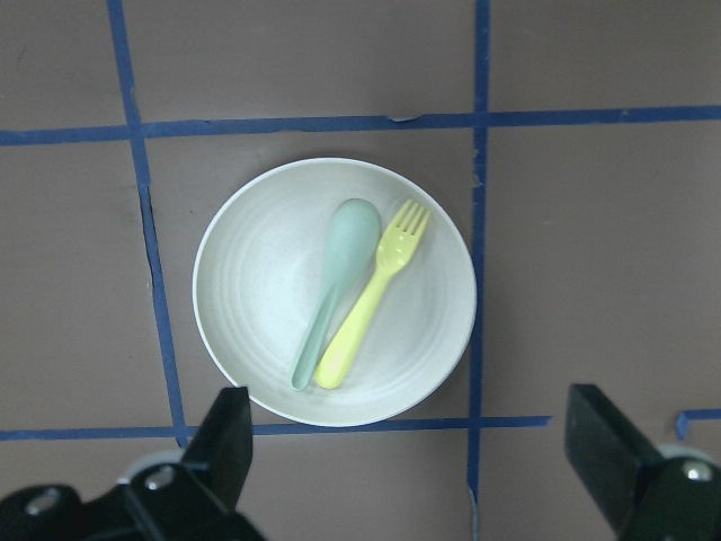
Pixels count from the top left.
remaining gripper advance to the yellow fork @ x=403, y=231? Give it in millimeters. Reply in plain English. The approach-axis offset between the TCP and the yellow fork @ x=403, y=231 is 218 millimeters.
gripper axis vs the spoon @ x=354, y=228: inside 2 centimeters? Nope
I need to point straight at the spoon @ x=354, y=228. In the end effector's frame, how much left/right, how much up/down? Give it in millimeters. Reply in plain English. To line the gripper up with the spoon @ x=354, y=228 in its own frame, it should move 27 millimeters to the left and 23 millimeters up.
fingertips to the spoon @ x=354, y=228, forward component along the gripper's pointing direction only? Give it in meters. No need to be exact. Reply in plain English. Counting only the direction the gripper points, the spoon @ x=354, y=228 is ahead of the jaw tips by 0.22 meters.
